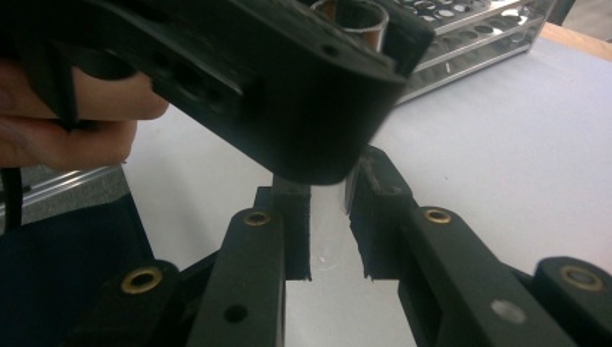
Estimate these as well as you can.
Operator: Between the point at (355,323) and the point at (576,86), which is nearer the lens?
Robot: point at (355,323)
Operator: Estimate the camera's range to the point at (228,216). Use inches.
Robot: 8.9
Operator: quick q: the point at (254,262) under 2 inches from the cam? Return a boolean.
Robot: false
